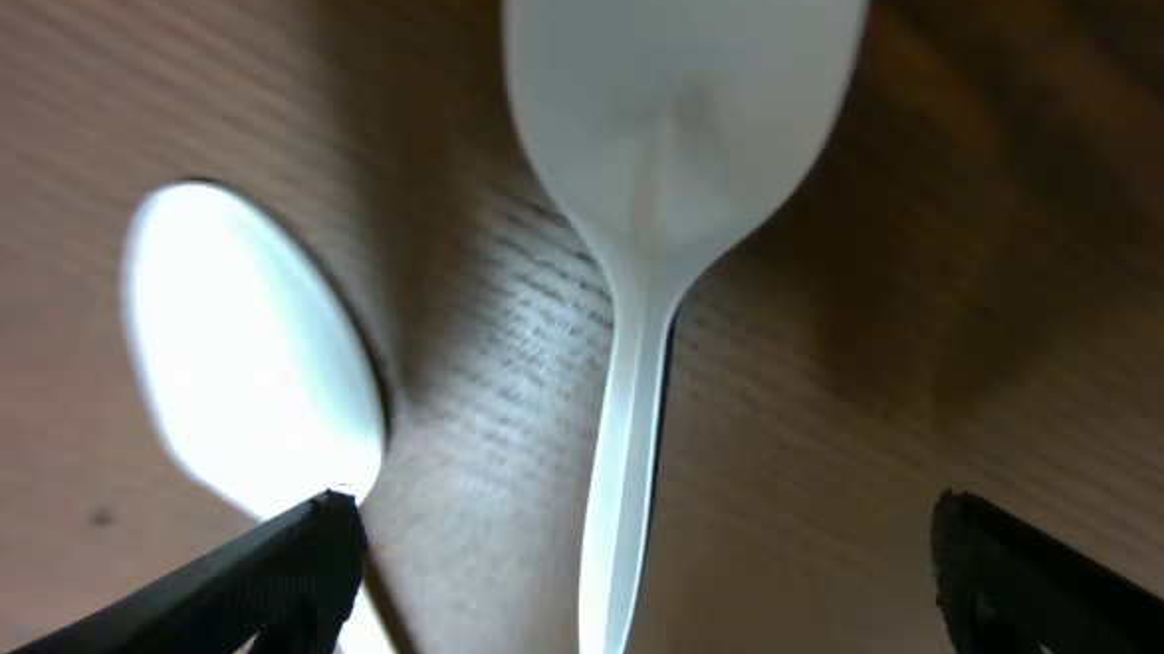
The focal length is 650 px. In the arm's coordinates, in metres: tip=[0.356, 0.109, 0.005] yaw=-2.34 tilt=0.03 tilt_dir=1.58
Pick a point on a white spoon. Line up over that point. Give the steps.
White spoon: pixel (248, 355)
Where the gripper would land: (635, 459)
Offset right in the picture ≈ -0.060 m
Offset up in the picture ≈ 0.020 m
Picture right, in the arm's axes = (cos(yaw), sin(yaw)) = (cos(-2.34), sin(-2.34)) = (-0.696, -0.718)
Picture up, in the arm's axes = (-sin(yaw), cos(yaw)) = (0.718, -0.696)
Move = offset right × picture right + offset up × picture up = -0.060 × (-0.696, -0.718) + 0.020 × (0.718, -0.696) = (0.056, 0.029) m
Goal = tip + move = (0.356, 0.109) + (0.056, 0.029) = (0.412, 0.138) m
Distance to move = √(0.056² + 0.029²) = 0.063 m
Lined up before the move (within 0.02 m)? 0.063 ≥ 0.02, so no
